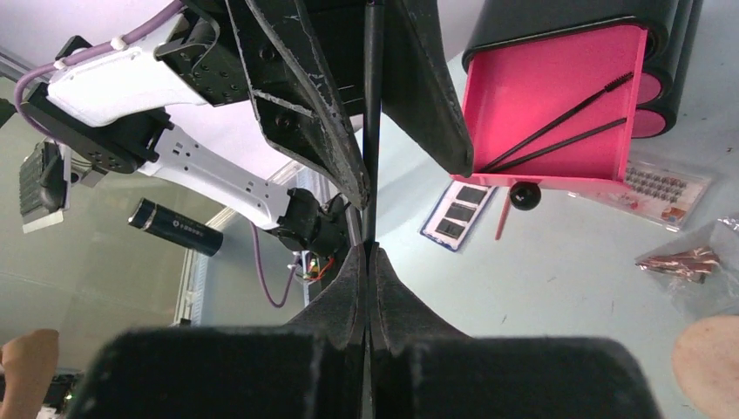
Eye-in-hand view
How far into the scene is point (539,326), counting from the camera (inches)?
Point (539,326) sits about 16 inches away.
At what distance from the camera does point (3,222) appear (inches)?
42 inches.
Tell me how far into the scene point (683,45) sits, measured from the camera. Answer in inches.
It's 15 inches away.
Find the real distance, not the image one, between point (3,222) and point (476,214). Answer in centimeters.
I'd say 132 centimeters.
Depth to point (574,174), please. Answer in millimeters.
Roughly 362 millimeters.
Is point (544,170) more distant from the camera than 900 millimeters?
No
